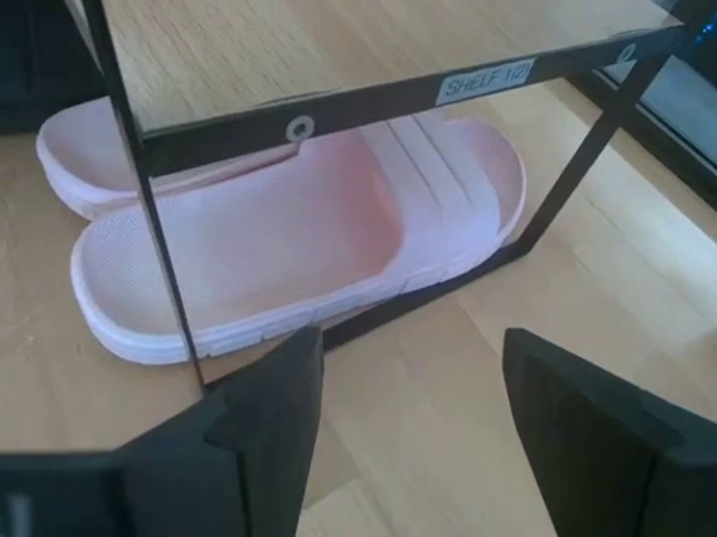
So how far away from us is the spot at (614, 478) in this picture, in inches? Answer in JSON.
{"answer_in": 2.6}
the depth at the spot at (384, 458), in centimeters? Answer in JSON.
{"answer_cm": 21.3}
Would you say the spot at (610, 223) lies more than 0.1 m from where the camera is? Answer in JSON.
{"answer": true}
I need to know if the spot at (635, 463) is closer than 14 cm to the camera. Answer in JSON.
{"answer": true}
